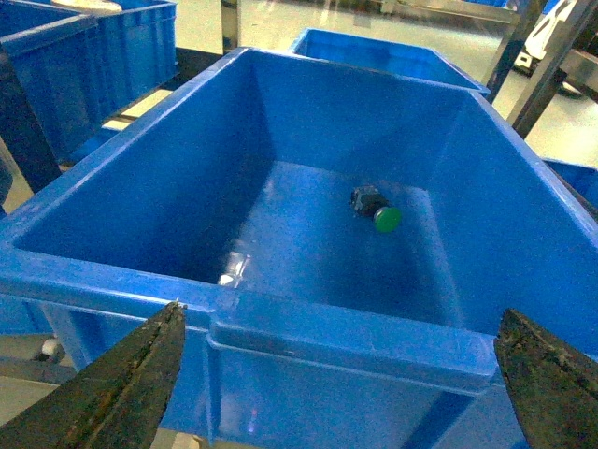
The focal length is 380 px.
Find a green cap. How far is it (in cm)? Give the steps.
Location: (387, 217)
Edge pixels: (373, 219), (400, 219)
Size in the image = 400 - 373 = 27 px
Actual size: about 3.8 cm
Depth = focal length * actual size / size in the image = 380 * 3.8 / 27 = 53.5 cm
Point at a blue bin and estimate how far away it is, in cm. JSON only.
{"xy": [339, 334], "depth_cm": 15.6}
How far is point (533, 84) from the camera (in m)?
0.886
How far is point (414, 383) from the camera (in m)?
0.156
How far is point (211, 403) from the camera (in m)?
0.209
